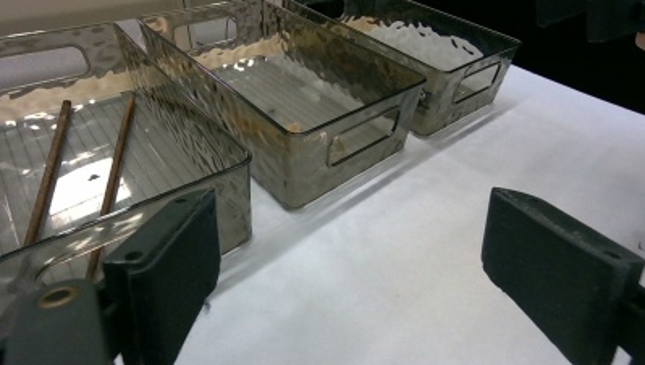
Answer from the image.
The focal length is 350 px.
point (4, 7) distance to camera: 61cm.
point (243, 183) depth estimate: 22cm.
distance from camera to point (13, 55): 31cm.
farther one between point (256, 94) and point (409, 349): Point (256, 94).
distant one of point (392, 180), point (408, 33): Point (408, 33).
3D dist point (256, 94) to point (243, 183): 22cm.
